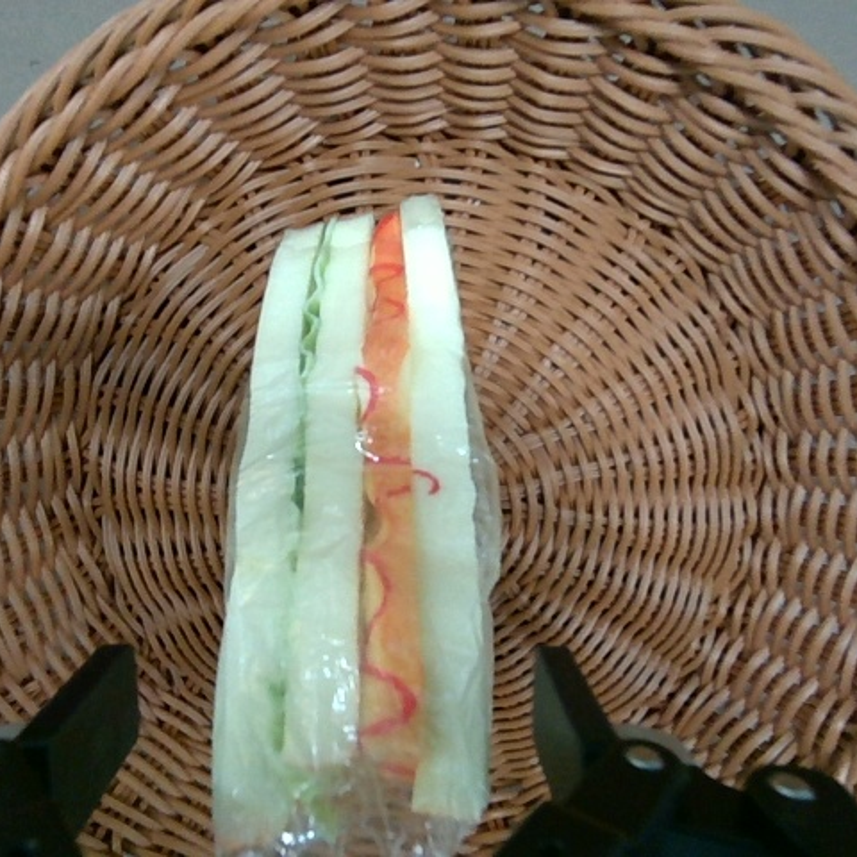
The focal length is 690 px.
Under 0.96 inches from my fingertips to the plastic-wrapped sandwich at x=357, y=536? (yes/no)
No
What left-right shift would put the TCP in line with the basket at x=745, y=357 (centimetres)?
12.1 centimetres to the right
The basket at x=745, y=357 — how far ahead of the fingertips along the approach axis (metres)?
About 0.059 metres
